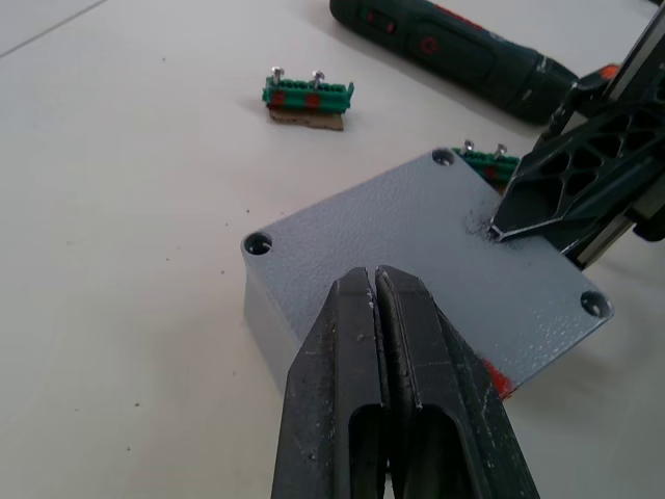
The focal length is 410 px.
Input: Depth ordering question: pixel (381, 338) in front of pixel (391, 177) relative to the camera? True or false?
Output: True.
Input: Could you check which is nearer to the camera, pixel (532, 212) or pixel (42, 36)?
Output: Pixel (532, 212).
Input: Is pixel (578, 236) nearer than 300 mm to the camera or not? True or false?
Output: True.
Input: How far is the lid seen at (436, 244) from me, looking through this camera?
Output: Approximately 114 mm.
